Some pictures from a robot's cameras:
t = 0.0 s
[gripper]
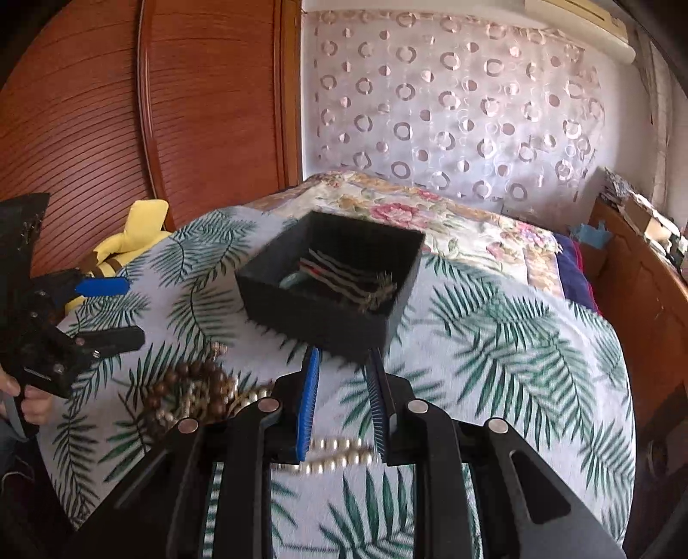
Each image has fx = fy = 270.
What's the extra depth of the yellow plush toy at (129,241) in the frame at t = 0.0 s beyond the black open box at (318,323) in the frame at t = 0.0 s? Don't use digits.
thirty centimetres
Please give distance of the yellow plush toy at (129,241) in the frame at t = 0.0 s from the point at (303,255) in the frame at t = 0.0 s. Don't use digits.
fifty-three centimetres
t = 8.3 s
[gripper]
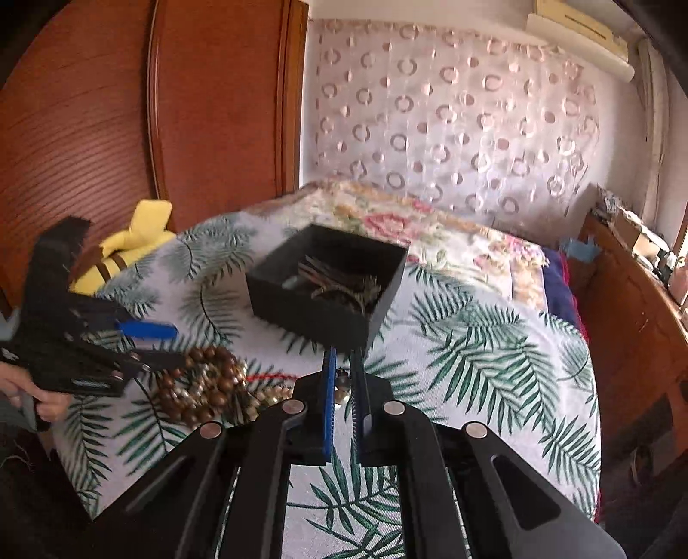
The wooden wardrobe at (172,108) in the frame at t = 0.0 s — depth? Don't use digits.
sixty centimetres
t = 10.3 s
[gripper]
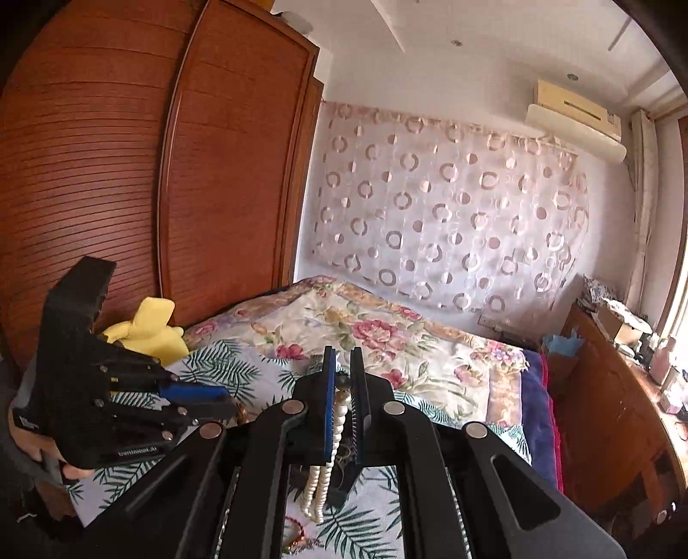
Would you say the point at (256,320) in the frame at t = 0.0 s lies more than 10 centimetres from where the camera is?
yep
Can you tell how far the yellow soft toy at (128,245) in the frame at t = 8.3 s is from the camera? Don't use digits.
fifty-one centimetres
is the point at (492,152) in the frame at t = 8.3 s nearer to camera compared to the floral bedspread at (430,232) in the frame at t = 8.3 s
nope
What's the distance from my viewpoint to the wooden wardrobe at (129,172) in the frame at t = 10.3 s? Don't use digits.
fifty-eight centimetres
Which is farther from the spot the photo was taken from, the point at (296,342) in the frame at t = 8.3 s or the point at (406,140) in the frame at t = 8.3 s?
the point at (406,140) in the frame at t = 8.3 s
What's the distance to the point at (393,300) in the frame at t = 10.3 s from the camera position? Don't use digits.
two hundred twenty-one centimetres
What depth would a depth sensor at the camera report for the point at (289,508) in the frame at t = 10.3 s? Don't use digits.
twenty-four centimetres
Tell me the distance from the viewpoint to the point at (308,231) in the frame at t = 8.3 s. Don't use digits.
thirty-two centimetres
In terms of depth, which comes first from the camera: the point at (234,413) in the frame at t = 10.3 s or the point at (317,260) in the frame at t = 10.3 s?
the point at (234,413) in the frame at t = 10.3 s
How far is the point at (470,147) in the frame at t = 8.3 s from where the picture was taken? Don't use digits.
one hundred fifty-five centimetres
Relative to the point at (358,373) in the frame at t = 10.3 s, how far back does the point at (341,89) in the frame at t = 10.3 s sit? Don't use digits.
one hundred seventy-eight centimetres
